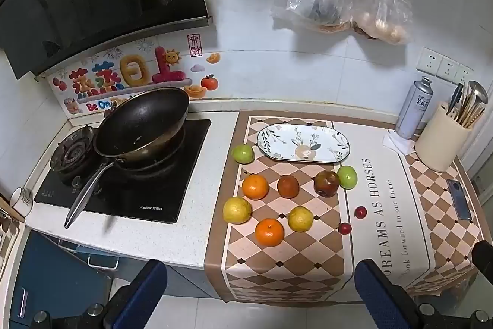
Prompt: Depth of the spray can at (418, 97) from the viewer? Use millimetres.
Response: I'd estimate 579 millimetres.

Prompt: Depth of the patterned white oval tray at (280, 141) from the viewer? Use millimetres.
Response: I'd estimate 695 millimetres.

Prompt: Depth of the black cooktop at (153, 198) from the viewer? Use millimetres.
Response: I'd estimate 585 millimetres.

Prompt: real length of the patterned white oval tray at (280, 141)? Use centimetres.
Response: Looks like 28.4 centimetres.

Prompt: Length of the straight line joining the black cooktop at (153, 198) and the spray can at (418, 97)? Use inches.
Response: ~35.0 inches

